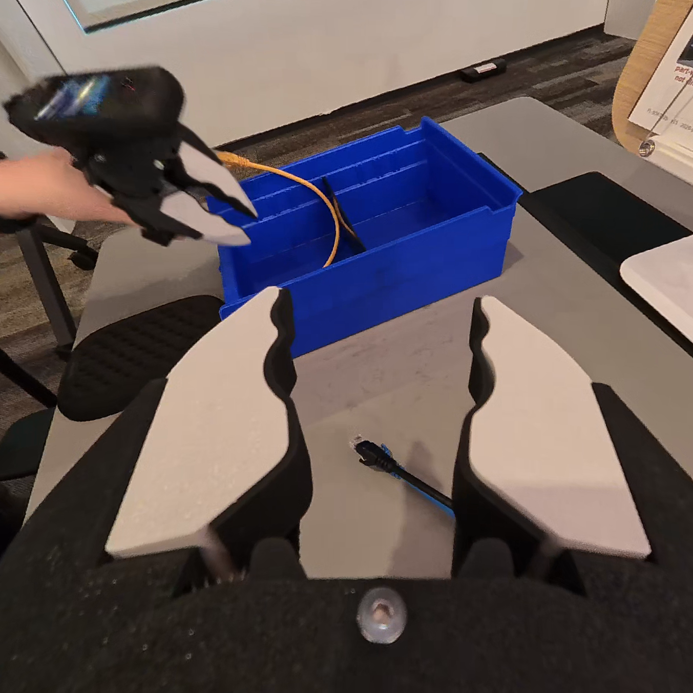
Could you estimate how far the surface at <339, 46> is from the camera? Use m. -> 2.446 metres.
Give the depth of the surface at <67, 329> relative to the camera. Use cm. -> 156.6 centimetres.
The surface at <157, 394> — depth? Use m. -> 0.089 metres.
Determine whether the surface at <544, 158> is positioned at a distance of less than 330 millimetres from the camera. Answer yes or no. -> No.
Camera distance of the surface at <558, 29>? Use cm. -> 262.7 centimetres.
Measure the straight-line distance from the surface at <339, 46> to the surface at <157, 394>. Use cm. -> 299.1 centimetres.
